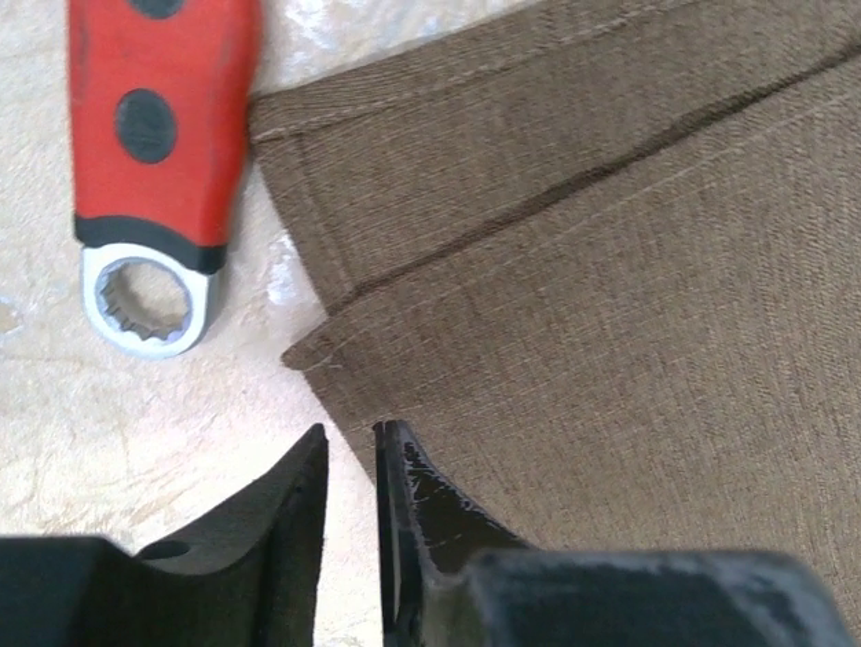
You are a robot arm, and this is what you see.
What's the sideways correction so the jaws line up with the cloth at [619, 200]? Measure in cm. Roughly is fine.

Looks like 6 cm to the right.

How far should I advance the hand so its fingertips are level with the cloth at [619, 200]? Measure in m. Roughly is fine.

Approximately 0.03 m.

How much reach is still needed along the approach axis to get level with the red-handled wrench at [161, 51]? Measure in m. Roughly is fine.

Approx. 0.03 m.

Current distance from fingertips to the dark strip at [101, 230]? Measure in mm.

Distance is 76 mm.

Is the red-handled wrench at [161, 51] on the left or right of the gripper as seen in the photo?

Going by the photo, left.

